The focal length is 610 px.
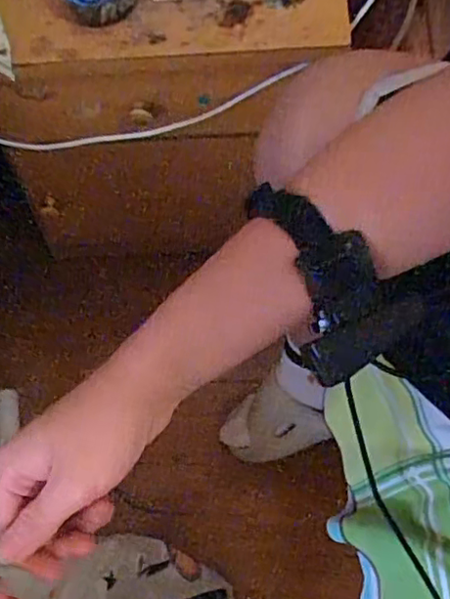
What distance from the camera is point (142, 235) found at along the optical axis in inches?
34.49

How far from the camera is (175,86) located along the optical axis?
0.636m

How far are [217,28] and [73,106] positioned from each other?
16.2 cm

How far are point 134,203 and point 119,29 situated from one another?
0.877 ft

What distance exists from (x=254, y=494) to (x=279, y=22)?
0.587 m

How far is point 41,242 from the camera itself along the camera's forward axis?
2.737 feet

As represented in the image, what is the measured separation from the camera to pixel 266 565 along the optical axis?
33.10 inches

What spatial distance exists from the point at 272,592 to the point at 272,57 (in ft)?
2.217

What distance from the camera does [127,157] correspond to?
2.538 feet

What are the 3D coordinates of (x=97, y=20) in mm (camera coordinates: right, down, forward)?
(-123, -261, 606)

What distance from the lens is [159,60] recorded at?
0.599 metres

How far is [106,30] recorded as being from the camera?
60.2 cm

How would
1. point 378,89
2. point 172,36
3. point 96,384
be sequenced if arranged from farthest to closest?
1. point 172,36
2. point 378,89
3. point 96,384

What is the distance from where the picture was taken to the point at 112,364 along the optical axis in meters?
0.328

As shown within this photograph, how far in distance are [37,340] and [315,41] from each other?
553 millimetres

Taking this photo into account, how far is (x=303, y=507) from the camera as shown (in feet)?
2.836

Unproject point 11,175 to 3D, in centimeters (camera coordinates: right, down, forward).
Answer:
(-26.5, -15.2, 75.4)

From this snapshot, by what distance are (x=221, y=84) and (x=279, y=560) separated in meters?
0.625

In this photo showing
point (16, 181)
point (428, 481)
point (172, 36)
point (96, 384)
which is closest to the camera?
point (96, 384)

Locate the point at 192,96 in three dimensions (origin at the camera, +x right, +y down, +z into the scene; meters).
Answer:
(-0.036, -0.202, 0.651)

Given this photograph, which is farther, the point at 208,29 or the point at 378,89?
the point at 208,29

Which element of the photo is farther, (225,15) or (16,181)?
(16,181)

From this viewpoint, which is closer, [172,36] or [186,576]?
[172,36]
